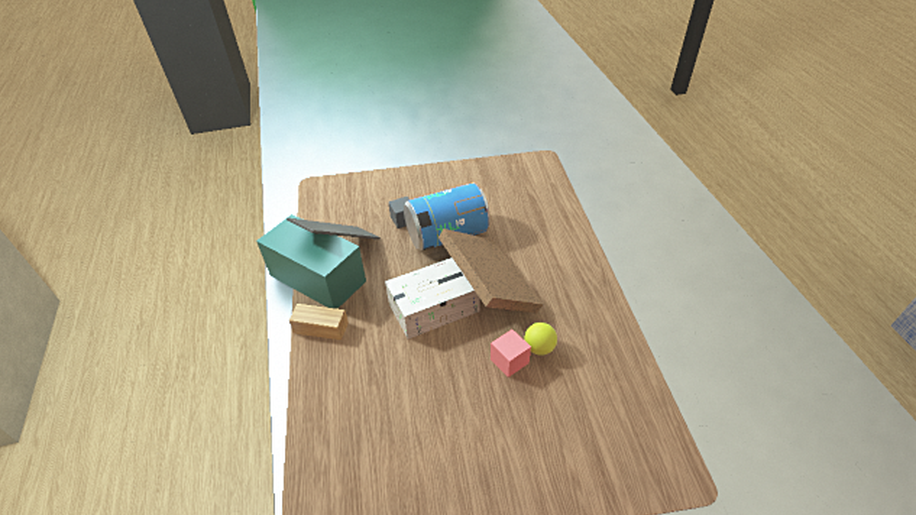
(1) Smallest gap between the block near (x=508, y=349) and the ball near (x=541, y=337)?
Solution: 5 mm.
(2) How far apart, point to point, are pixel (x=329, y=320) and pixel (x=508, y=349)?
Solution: 230 mm.
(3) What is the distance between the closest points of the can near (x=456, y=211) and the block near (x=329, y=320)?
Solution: 147 mm.
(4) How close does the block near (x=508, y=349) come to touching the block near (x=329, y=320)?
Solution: 193 mm.
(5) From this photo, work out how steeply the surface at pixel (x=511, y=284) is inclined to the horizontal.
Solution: 35 degrees.
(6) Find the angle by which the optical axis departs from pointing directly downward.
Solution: 46 degrees.
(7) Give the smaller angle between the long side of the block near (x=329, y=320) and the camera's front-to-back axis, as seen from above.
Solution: 78 degrees.
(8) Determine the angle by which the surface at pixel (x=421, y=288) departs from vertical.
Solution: 90 degrees.
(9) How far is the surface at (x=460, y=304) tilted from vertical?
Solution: 1 degree.
